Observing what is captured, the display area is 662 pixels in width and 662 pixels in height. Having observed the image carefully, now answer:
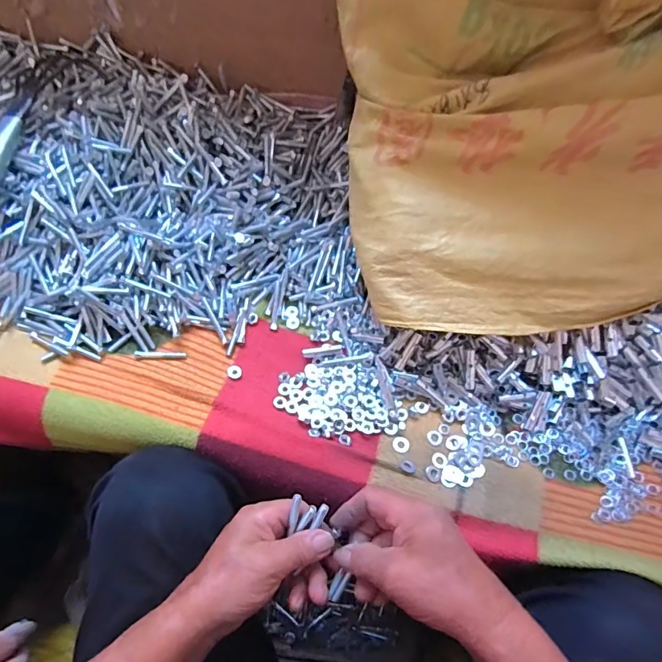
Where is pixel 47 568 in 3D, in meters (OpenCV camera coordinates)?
(-0.409, 0.343, 0.589)

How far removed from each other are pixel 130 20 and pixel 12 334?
407 millimetres

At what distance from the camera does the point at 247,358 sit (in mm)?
516

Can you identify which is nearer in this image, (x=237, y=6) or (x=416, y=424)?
(x=416, y=424)

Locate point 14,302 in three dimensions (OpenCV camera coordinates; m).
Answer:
(-0.365, -0.029, 0.510)

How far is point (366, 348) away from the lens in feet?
1.69

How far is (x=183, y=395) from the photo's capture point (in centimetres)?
48.0

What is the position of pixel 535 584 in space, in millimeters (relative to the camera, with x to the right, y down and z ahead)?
(199, 249, 423)

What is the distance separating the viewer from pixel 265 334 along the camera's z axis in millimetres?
532

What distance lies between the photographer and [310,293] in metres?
0.54

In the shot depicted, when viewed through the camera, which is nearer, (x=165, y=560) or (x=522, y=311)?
(x=165, y=560)

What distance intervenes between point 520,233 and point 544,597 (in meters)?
0.34

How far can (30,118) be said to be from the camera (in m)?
0.57

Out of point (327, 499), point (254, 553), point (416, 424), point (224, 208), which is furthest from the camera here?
point (224, 208)

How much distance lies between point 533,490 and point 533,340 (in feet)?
0.51

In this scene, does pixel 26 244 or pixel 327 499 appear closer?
pixel 327 499

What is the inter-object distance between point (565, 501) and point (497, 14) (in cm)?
45.0

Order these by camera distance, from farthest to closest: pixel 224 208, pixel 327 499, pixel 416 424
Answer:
pixel 224 208 > pixel 416 424 > pixel 327 499

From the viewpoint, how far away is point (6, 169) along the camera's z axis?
0.53m

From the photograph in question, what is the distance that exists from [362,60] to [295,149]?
162 millimetres

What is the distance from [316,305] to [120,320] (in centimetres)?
22.4

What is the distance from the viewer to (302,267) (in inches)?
21.35

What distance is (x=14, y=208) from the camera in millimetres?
524
